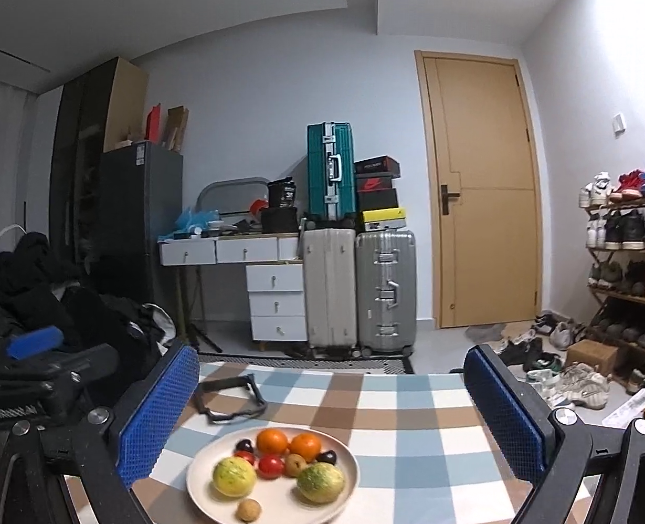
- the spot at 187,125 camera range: 2.603 m.
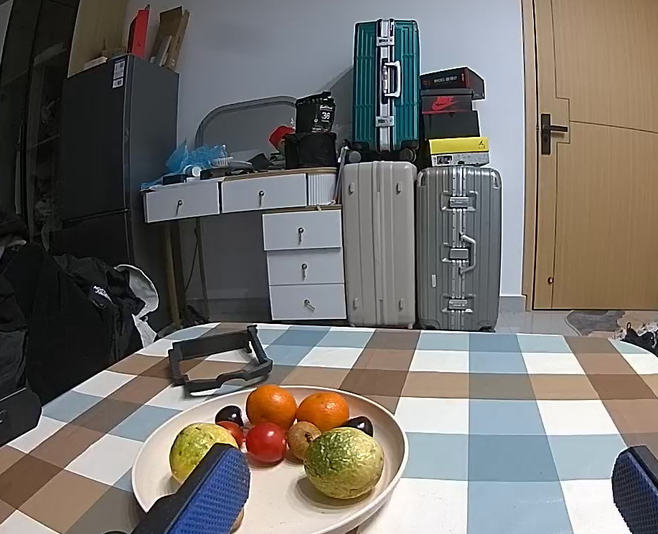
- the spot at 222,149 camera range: 2.421 m.
